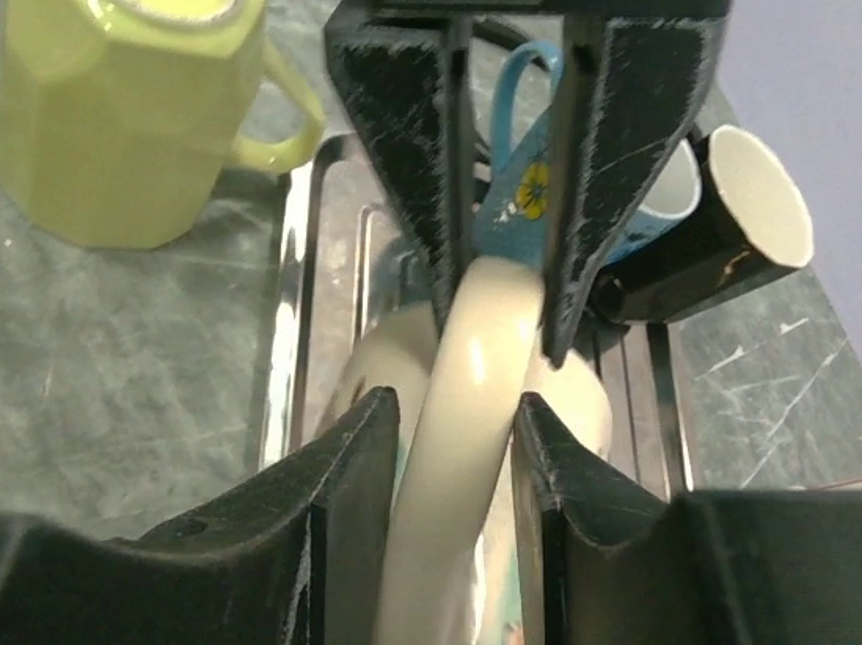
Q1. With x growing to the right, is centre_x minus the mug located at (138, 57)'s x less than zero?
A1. no

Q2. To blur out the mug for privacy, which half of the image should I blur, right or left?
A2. left

